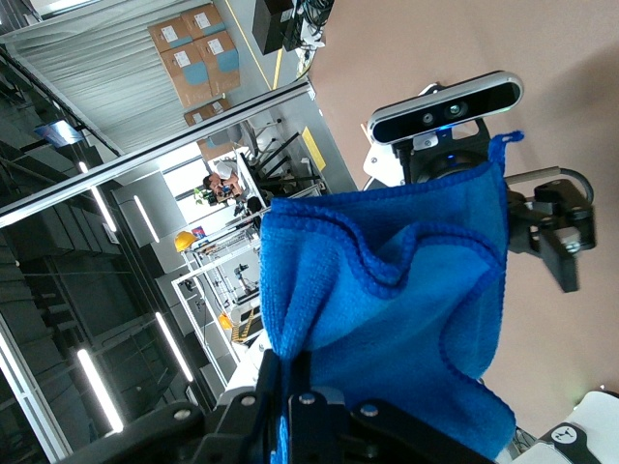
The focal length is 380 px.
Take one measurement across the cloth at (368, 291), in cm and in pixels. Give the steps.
Real size ≈ 10.9 cm
Endpoints: (261, 289), (503, 294)
Apparent size = √((503 - 261)² + (294 - 289)²) = 242 px
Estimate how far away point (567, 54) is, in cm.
45.9
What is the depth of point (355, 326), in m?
0.148
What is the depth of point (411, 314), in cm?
15.9
